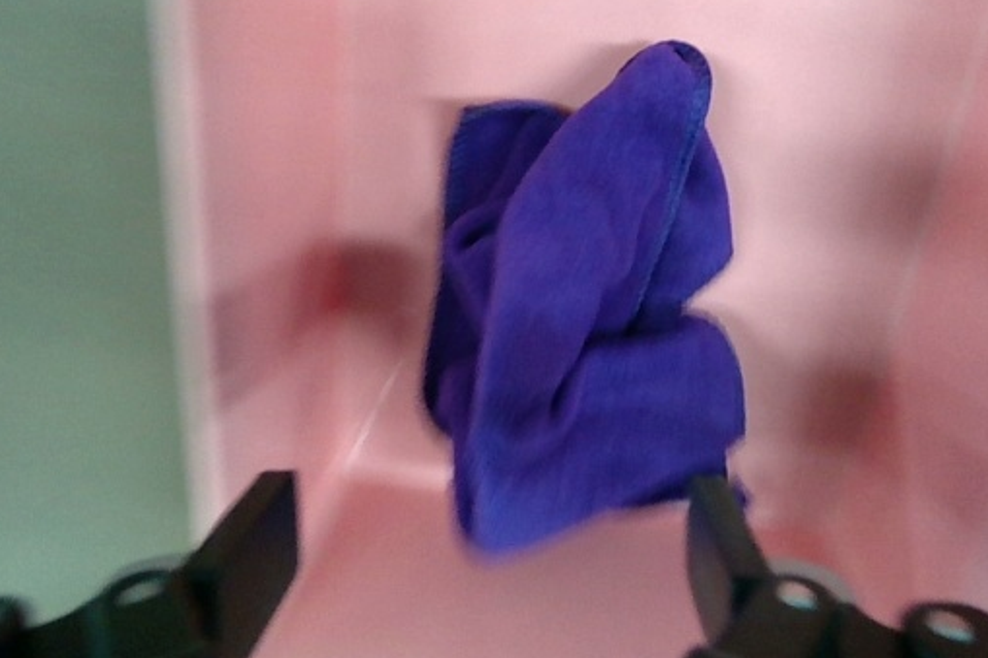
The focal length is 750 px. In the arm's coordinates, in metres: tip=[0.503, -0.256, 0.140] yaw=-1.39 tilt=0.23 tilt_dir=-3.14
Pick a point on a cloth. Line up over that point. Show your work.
Cloth: at (587, 321)
Where the gripper would land: (521, 345)
Offset right in the picture ≈ 0.019 m
Offset up in the picture ≈ 0.000 m
Picture right, in the arm's axes = (cos(yaw), sin(yaw)) = (cos(-1.39), sin(-1.39)) = (0.180, -0.984)
Picture up, in the arm's axes = (-sin(yaw), cos(yaw)) = (0.984, 0.180)
Move = offset right * picture right + offset up * picture up = 0.019 * (0.180, -0.984) + 0.000 * (0.984, 0.180) = (0.003, -0.019) m
Goal = tip + move = (0.503, -0.256) + (0.003, -0.019) = (0.506, -0.275) m
Length of the move = sqrt(0.003^2 + (-0.019)^2) = 0.019 m
Lined up already (within 0.02 m)? 0.019 < 0.02, so yes
